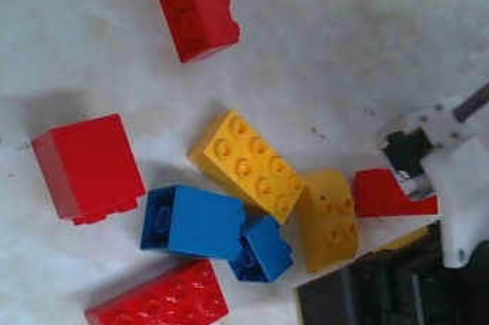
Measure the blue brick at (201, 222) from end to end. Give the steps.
True size ~ 4.9 cm
Opposite edges: (145, 215), (241, 227)
Size in pixels = sqrt((241 - 145)**2 + (227 - 215)**2) = 97 px
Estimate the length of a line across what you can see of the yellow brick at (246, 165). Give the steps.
True size ~ 6.5 cm
Opposite edges: (206, 131), (294, 205)
Size in pixels = sqrt((294 - 206)**2 + (205 - 131)**2) = 115 px
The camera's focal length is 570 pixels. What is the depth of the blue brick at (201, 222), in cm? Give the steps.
Distance = focal length * true size / size in pixels = 570 * 4.9 / 97 = 28.8 cm
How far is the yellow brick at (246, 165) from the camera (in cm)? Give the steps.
Distance = focal length * true size / size in pixels = 570 * 6.5 / 115 = 32.2 cm
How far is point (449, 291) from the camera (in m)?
0.260
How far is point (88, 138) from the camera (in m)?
0.241
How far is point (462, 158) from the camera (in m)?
0.260
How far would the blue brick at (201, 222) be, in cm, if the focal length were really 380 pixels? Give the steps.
Distance = focal length * true size / size in pixels = 380 * 4.9 / 97 = 19.2 cm
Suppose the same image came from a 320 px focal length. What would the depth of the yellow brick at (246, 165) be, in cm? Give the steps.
Distance = focal length * true size / size in pixels = 320 * 6.5 / 115 = 18.1 cm
